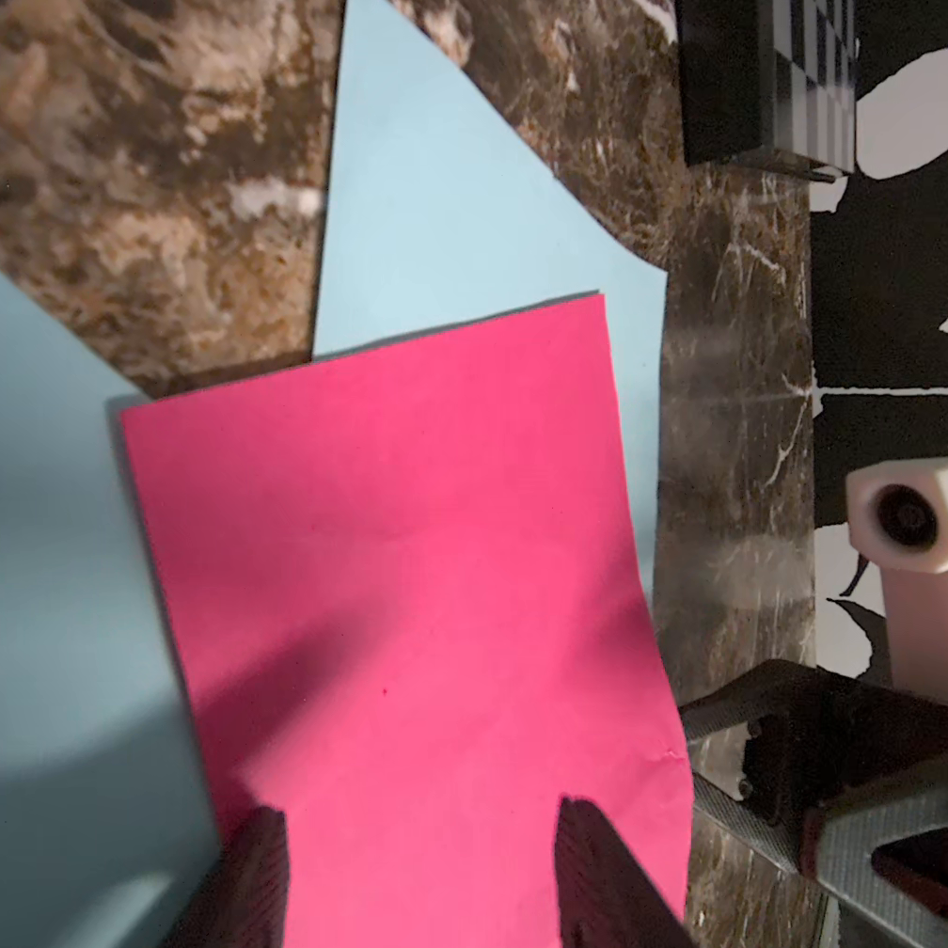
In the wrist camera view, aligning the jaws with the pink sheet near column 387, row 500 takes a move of 5 mm to the left and 31 mm up.
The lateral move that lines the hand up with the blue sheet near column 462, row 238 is 10 mm to the right.
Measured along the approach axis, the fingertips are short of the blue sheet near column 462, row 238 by 77 mm.
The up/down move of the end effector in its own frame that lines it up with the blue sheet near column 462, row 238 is 69 mm up.
